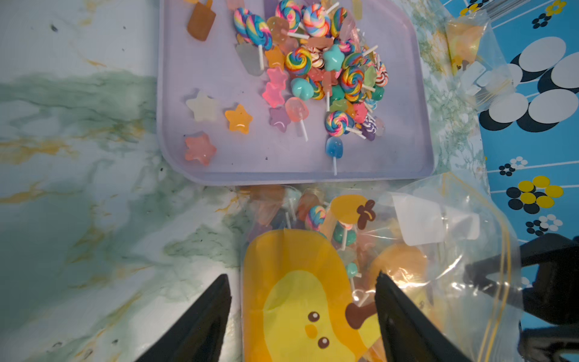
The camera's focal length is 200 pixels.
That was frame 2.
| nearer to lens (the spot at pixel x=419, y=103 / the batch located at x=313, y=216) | The batch located at x=313, y=216 |
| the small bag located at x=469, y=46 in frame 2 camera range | 462 mm |
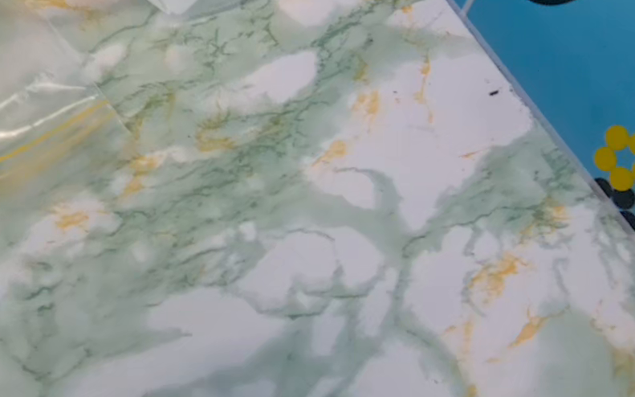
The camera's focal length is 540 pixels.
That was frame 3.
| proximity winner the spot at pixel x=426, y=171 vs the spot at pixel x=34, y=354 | The spot at pixel x=34, y=354 |
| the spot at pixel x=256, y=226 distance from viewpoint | 229 mm |
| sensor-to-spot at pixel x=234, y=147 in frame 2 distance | 167 mm |
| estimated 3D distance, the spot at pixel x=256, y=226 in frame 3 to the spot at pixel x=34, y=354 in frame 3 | 102 mm |
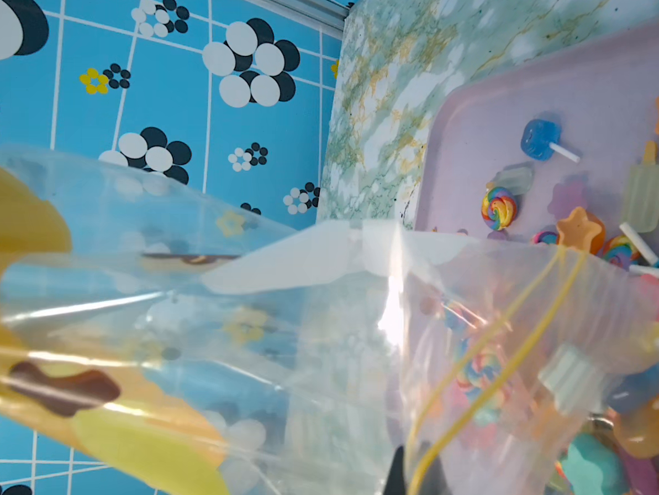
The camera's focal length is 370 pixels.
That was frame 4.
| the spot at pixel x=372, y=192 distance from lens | 430 mm |
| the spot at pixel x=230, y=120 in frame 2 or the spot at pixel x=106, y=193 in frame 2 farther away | The spot at pixel x=230, y=120 in frame 2 |
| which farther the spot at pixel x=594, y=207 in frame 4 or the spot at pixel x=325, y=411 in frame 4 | The spot at pixel x=594, y=207 in frame 4 |
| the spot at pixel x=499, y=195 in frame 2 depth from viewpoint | 583 mm |
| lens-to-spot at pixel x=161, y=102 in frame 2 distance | 136 mm |
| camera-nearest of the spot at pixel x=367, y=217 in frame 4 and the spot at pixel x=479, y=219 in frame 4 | The spot at pixel x=479, y=219 in frame 4 |
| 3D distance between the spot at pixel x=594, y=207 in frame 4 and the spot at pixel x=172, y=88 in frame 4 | 633 mm |
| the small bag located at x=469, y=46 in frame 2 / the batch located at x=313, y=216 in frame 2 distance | 566 mm |
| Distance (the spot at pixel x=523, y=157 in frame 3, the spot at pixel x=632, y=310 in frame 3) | 74 mm |
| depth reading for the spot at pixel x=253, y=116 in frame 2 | 180 mm |
